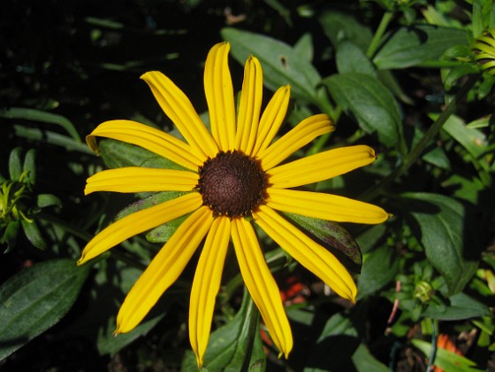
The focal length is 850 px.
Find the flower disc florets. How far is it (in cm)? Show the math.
Pixel: (232, 184)
Edges: (199, 173), (264, 195)
Apparent size = sqrt((264 - 199)^2 + (195 - 173)^2) = 69 px
Actual size ≈ 1.6 cm
Depth = focal length * actual size / apparent size = 850 * 1.6 / 69 = 19.7 cm
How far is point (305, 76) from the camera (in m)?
0.254
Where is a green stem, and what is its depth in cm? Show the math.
Pixel: (423, 140)
Edges: (370, 199), (478, 76)
Apparent size = sqrt((478 - 370)^2 + (199 - 76)^2) = 164 px
Actual size ≈ 4.0 cm
Depth = focal length * actual size / apparent size = 850 * 4.0 / 164 = 20.7 cm
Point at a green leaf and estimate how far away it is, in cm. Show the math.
Pixel: (445, 236)
Edges: (422, 192), (468, 281)
Apparent size = sqrt((468 - 422)^2 + (281 - 192)^2) = 100 px
Actual size ≈ 2.5 cm
Depth = focal length * actual size / apparent size = 850 * 2.5 / 100 = 21.2 cm
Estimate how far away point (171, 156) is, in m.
0.195
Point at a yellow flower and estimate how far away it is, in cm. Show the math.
Pixel: (229, 197)
Edges: (197, 361), (255, 58)
Apparent size = sqrt((255 - 197)^2 + (361 - 58)^2) = 309 px
Actual size ≈ 6.9 cm
Depth = focal length * actual size / apparent size = 850 * 6.9 / 309 = 19.0 cm
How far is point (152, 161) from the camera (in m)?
0.203
